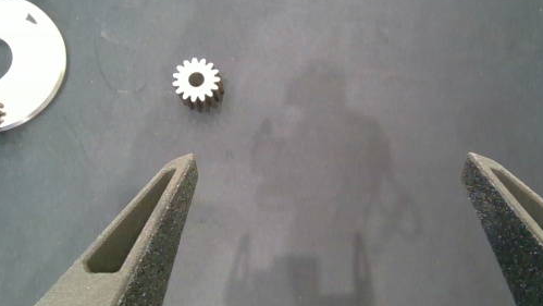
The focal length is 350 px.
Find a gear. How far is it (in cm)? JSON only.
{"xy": [197, 83], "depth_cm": 32.9}
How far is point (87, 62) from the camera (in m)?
0.344
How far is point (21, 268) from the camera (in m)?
0.310
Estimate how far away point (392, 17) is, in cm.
36.9
